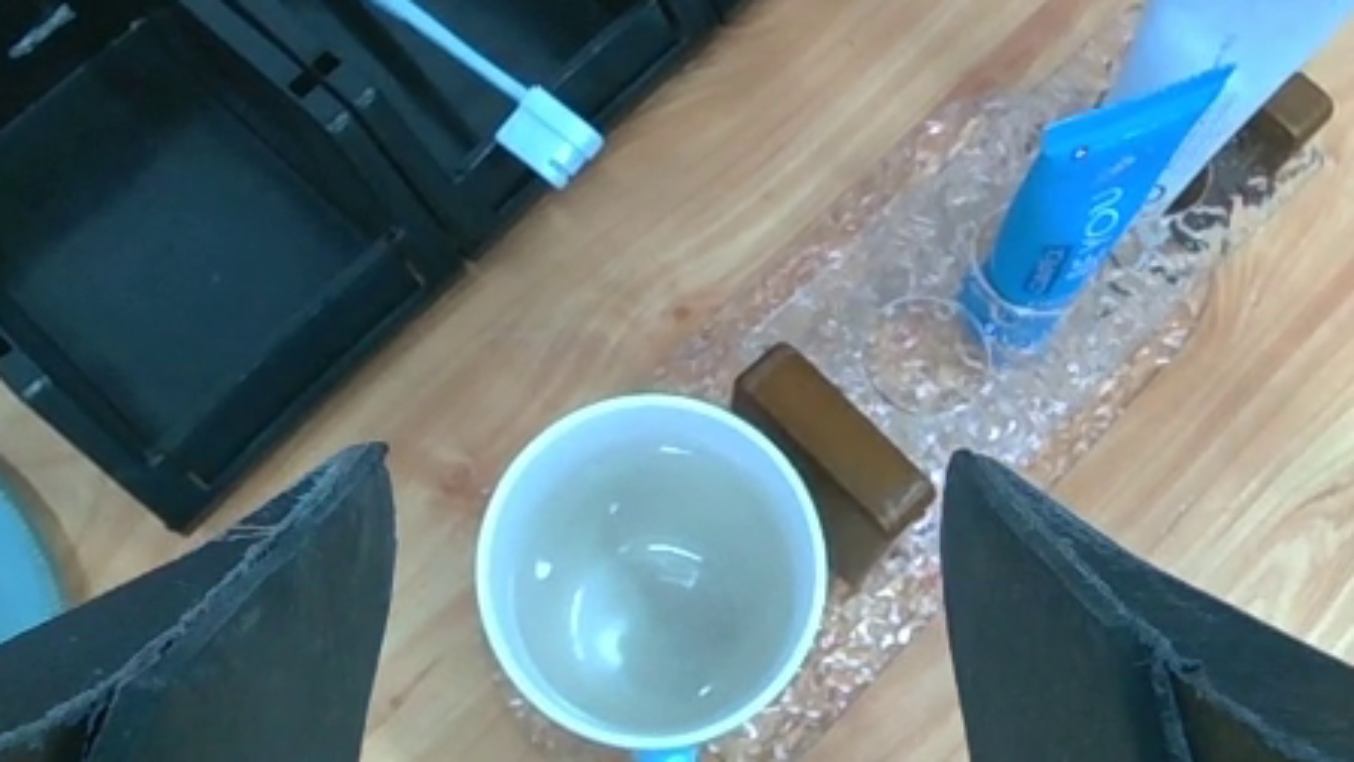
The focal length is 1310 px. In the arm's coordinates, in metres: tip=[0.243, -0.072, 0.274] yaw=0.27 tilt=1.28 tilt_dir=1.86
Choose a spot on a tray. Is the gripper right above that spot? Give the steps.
Tray: pixel (887, 237)
Spot straight below the gripper: (694, 691)
Gap right in the image: about 0.064 m
Gap up in the image: about 0.160 m
Image right, in the arm's axes = (cos(yaw), sin(yaw)) = (cos(0.27), sin(0.27)) = (0.964, 0.267)
Image up, in the arm's axes = (-sin(yaw), cos(yaw)) = (-0.267, 0.964)
Move = gap right * image right + gap up * image up = 0.064 * (0.964, 0.267) + 0.160 * (-0.267, 0.964) = (0.019, 0.171) m
Goal = tip + move = (0.243, -0.072) + (0.019, 0.171) = (0.262, 0.099) m
Length of the move = sqrt(0.019^2 + 0.171^2) = 0.172 m
Lined up (within 0.02 m)? 0.172 >= 0.02, so no
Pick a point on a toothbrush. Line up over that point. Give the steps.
Toothbrush: pixel (545, 137)
Spot straight below the gripper: (694, 691)
Gap right in the image: about -0.047 m
Gap up in the image: about 0.164 m
Image right, in the arm's axes = (cos(yaw), sin(yaw)) = (cos(0.27), sin(0.27)) = (0.964, 0.267)
Image up, in the arm's axes = (-sin(yaw), cos(yaw)) = (-0.267, 0.964)
Move = gap right * image right + gap up * image up = -0.047 * (0.964, 0.267) + 0.164 * (-0.267, 0.964) = (-0.089, 0.146) m
Goal = tip + move = (0.243, -0.072) + (-0.089, 0.146) = (0.154, 0.074) m
Length of the move = sqrt((-0.089)^2 + 0.146^2) = 0.171 m
Lined up to begin with (within 0.02 m)? 0.171 >= 0.02, so no
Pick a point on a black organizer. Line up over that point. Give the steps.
Black organizer: pixel (128, 195)
Spot straight below the gripper: (694, 691)
Gap right in the image: about -0.200 m
Gap up in the image: about 0.171 m
Image right, in the arm's axes = (cos(yaw), sin(yaw)) = (cos(0.27), sin(0.27)) = (0.964, 0.267)
Image up, in the arm's axes = (-sin(yaw), cos(yaw)) = (-0.267, 0.964)
Move = gap right * image right + gap up * image up = -0.200 * (0.964, 0.267) + 0.171 * (-0.267, 0.964) = (-0.238, 0.111) m
Goal = tip + move = (0.243, -0.072) + (-0.238, 0.111) = (0.005, 0.039) m
Length of the move = sqrt((-0.238)^2 + 0.111^2) = 0.263 m
Lined up to begin with (within 0.02 m)? 0.263 >= 0.02, so no
